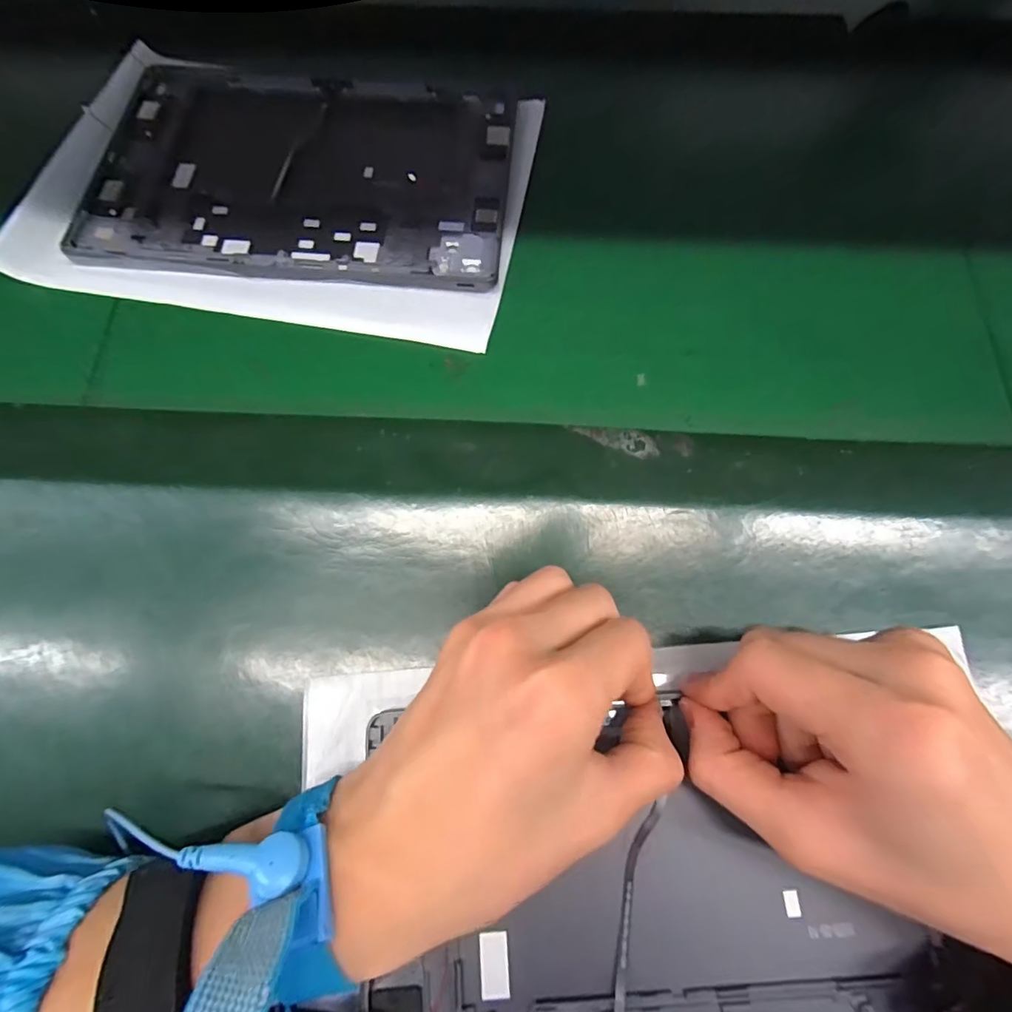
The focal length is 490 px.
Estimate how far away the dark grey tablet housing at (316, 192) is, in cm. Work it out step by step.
Edge pixels: (99, 161), (505, 198)
Physical size ≈ 25.7 cm
Size in the image = √((505 − 99)² + (198 − 161)²) = 408 px
Depth = focal length × physical size / size in the image = 490 × 25.7 / 408 = 30.9 cm
